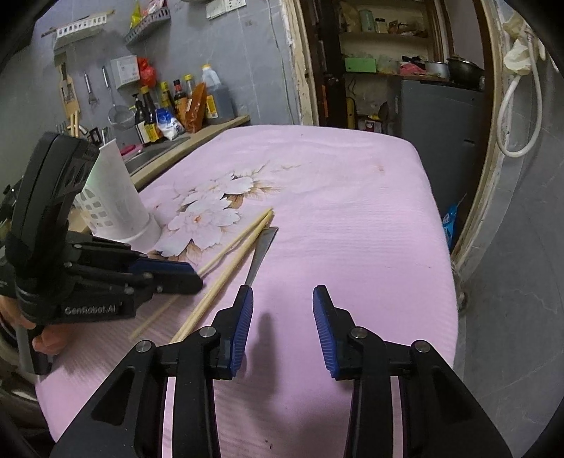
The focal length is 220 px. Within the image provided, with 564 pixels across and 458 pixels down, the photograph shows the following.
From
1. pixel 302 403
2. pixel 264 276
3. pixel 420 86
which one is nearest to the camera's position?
pixel 302 403

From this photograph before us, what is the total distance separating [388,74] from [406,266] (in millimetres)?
1886

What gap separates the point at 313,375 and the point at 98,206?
0.259m

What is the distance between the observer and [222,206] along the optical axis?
0.842 feet

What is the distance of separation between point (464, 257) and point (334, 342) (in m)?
1.046

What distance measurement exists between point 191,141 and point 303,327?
652 mm

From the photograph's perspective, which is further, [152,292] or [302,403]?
[152,292]

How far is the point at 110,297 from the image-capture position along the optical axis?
0.299ft

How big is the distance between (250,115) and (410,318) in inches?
33.43

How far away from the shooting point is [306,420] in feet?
0.279

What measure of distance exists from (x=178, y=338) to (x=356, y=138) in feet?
1.352

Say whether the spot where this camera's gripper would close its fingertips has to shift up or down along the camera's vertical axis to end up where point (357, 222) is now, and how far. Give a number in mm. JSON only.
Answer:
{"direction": "up", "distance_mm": 48}

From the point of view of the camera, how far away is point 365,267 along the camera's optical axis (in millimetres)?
154

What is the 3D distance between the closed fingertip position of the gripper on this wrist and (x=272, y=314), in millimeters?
23

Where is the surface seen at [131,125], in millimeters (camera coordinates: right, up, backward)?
(-689, 512, -740)

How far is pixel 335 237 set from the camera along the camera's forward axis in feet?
0.605

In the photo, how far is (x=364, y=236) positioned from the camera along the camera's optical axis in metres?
0.178

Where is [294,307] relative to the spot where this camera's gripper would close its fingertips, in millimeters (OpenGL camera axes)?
(9, -13, -14)

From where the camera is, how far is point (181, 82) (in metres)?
0.722

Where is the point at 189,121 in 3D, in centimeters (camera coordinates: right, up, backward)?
(-33.7, 42.5, -68.1)

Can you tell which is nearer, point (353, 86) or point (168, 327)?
point (168, 327)

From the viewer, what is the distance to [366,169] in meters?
0.271

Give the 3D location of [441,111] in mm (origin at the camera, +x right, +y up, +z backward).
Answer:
(756, 578, -672)

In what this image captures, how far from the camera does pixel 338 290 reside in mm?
145

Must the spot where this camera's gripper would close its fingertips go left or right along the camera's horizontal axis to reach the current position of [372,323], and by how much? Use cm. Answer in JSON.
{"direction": "right", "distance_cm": 5.8}

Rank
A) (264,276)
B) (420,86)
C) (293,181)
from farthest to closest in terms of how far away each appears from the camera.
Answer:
(420,86) > (293,181) > (264,276)

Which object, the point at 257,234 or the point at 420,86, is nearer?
the point at 257,234
